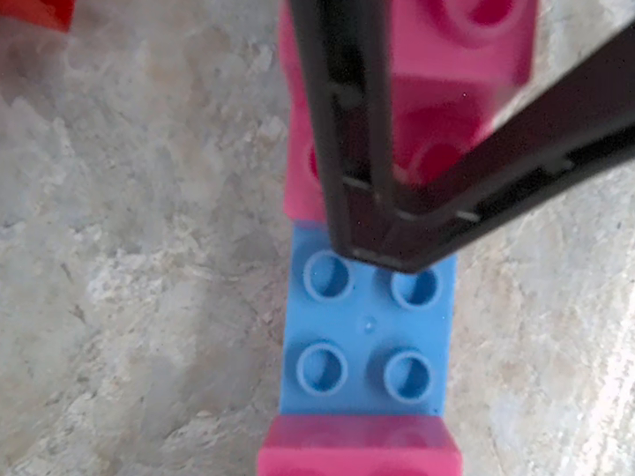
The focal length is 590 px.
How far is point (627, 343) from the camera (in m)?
0.152
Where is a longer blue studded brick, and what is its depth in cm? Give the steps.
Pixel: (368, 322)
Edge pixels: (285, 317), (450, 331)
Span in pixels = √((450 − 285)² + (331 − 317)²) = 166 px
Actual span ≈ 3.0 cm
Distance = focal length × actual span / span in pixels = 590 × 3.0 / 166 = 10.7 cm
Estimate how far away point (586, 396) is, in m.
0.152
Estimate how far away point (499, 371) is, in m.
0.151
